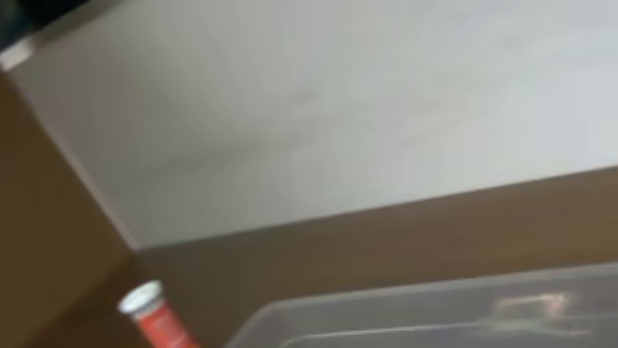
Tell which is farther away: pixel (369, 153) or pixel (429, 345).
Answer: pixel (369, 153)
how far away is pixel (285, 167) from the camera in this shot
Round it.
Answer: 89 centimetres
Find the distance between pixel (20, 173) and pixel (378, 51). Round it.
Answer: 66 centimetres
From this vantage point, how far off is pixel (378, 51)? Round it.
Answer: 71 centimetres
